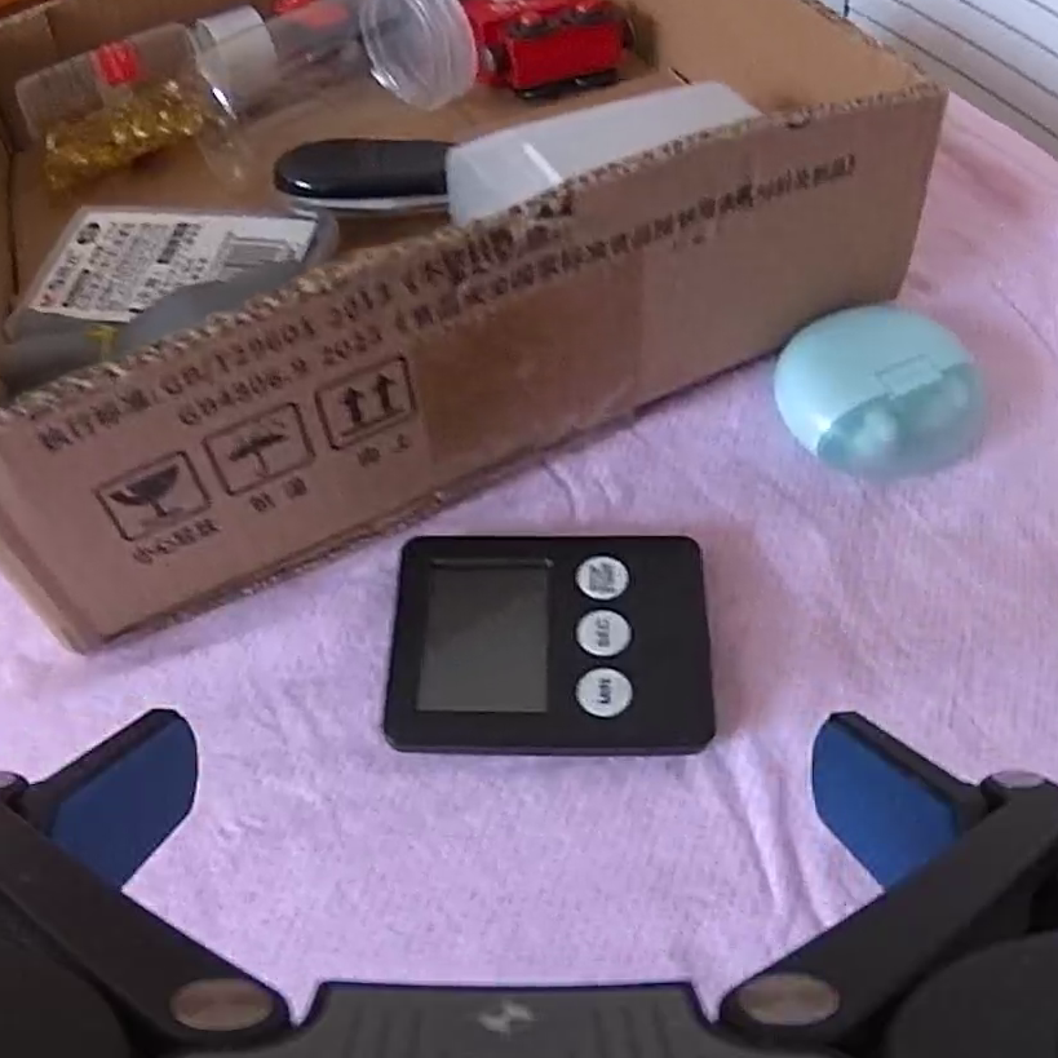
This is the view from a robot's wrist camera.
Prompt: Which of these is closer to the viewer: the black oval case at (362, 175) or the open brown cardboard box at (517, 401)?
Response: The open brown cardboard box.

Prompt: the black rectangular digital timer at (549, 646), width
Report lengths in centimetres. A rough figure will do.
Response: 7cm.

Prompt: Is the red toy vehicle at (549, 39) nearer the camera than the pale blue rounded plastic case at (879, 394), or is it the reverse?
Response: The pale blue rounded plastic case.

